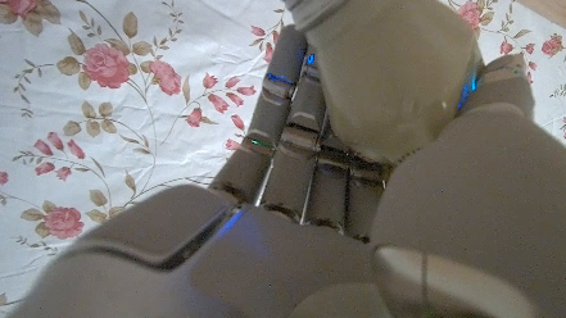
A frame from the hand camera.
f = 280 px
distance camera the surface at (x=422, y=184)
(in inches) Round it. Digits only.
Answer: 2
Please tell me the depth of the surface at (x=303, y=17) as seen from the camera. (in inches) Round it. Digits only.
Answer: 3
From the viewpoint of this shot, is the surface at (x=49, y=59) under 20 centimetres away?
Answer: No.
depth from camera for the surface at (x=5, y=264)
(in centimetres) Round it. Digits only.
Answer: 46
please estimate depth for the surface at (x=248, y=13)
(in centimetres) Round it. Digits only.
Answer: 36
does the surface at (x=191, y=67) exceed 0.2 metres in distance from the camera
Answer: Yes.
